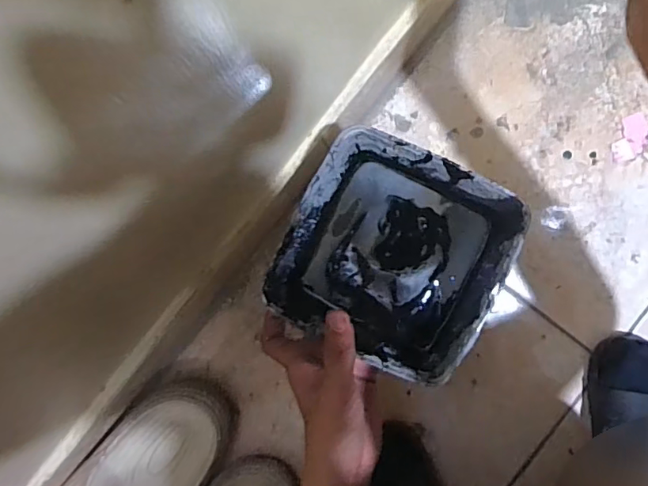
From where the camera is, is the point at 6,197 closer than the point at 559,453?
Yes

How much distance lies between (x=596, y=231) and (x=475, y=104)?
0.191 meters

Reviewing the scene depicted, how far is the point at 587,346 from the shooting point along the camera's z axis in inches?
22.25

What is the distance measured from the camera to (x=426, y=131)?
1.895ft

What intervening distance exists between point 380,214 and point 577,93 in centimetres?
28.0

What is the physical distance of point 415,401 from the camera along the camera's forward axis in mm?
587

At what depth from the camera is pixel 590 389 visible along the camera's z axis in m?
0.560

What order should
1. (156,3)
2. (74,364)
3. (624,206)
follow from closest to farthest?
(156,3) < (74,364) < (624,206)

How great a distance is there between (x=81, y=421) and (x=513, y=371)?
42.6cm

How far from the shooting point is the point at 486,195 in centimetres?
40.6

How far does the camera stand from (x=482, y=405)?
576 millimetres

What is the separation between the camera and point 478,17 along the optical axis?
0.564 meters

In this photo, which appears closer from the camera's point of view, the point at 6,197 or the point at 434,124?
the point at 6,197

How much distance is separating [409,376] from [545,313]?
0.253 metres

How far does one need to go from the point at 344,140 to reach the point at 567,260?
12.34 inches

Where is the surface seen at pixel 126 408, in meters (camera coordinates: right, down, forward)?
(-0.208, 0.178, 0.613)

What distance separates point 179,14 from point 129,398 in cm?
52.7

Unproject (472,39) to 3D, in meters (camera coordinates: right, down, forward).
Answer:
(0.163, -0.221, 0.566)

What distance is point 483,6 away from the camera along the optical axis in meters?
0.562

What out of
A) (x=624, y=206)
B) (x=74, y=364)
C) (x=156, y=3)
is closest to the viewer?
(x=156, y=3)

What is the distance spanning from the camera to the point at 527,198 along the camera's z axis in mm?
566

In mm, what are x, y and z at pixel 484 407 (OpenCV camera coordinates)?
(176, 177, 575)
